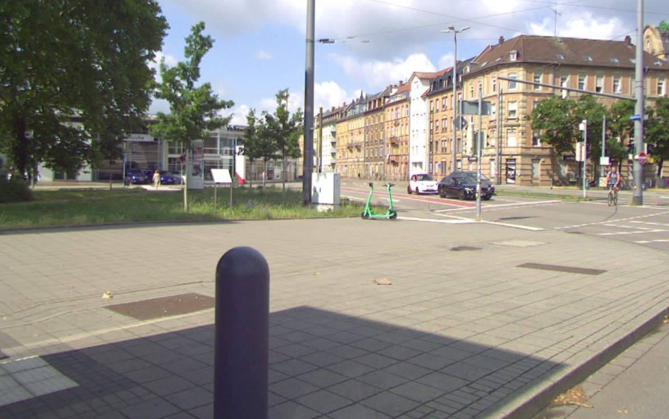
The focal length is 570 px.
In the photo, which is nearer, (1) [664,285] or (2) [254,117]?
(1) [664,285]

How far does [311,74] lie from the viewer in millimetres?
21468

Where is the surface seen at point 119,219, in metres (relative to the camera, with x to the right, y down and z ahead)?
(-5.33, 0.24, 13.57)

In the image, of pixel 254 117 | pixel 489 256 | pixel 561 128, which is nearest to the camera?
pixel 489 256

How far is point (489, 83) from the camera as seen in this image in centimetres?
7870

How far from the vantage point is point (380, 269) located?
908cm

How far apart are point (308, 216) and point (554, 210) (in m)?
13.6

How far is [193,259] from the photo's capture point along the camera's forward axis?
30.5ft

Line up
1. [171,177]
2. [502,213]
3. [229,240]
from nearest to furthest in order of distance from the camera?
1. [229,240]
2. [502,213]
3. [171,177]

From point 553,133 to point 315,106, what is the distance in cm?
5228

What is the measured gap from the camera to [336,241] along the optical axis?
486 inches

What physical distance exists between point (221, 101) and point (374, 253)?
9.05m

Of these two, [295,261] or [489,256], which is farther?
[489,256]

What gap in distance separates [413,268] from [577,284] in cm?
234

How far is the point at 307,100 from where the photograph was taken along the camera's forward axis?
70.5ft

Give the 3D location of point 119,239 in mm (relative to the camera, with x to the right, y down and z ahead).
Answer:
(-4253, 580, 10838)

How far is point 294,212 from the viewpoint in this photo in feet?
58.8

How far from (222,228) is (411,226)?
579 cm

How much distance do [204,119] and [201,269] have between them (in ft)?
33.3

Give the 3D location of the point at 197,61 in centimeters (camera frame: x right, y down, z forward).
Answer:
(-443, -458, 1768)

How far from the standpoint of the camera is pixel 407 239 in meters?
13.4

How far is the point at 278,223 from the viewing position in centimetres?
1549

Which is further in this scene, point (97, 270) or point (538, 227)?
point (538, 227)
